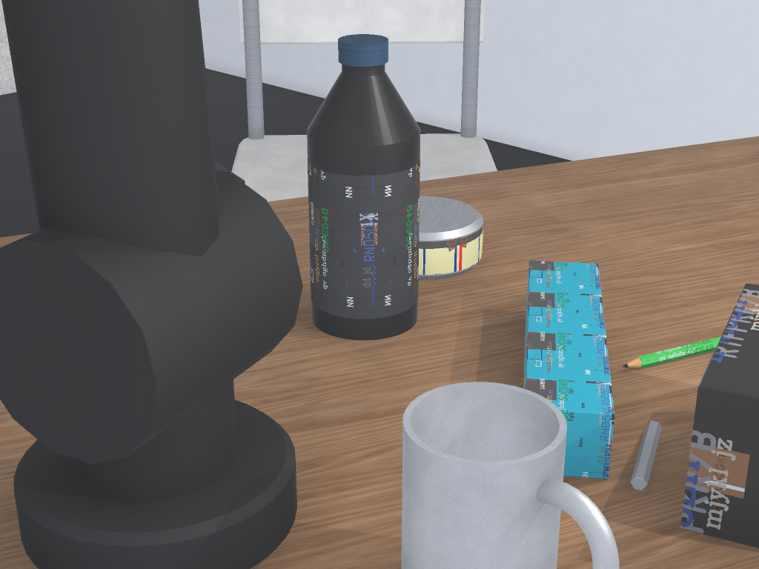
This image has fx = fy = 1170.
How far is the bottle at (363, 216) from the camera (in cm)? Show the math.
True span ≈ 18.8 cm
Edges: (363, 34), (363, 339)
Span in the image = 339 - 34 = 305 px
Distance = focal length × true span / span in the image = 1170 × 18.8 / 305 = 72.1 cm
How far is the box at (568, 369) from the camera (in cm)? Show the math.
True span ≈ 4.5 cm
Edges: (524, 369), (609, 369)
Span in the image = 609 - 524 = 85 px
Distance = focal length × true span / span in the image = 1170 × 4.5 / 85 = 61.9 cm
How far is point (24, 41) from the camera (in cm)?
44.5
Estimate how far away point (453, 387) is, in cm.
49.9
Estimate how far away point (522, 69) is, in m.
3.495
